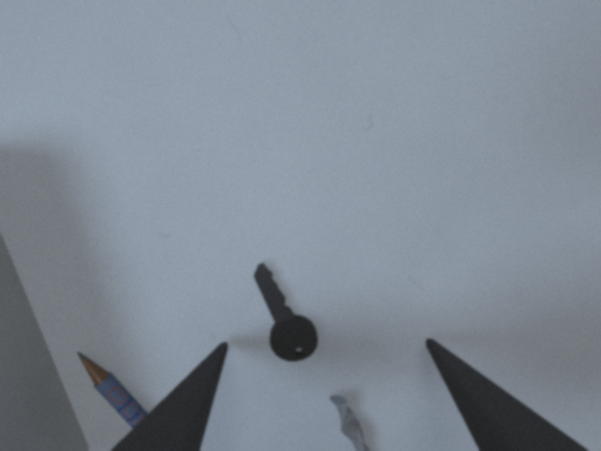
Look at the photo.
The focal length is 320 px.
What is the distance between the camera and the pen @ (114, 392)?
130 mm

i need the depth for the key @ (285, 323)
126 mm

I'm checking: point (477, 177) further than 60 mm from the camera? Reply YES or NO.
YES

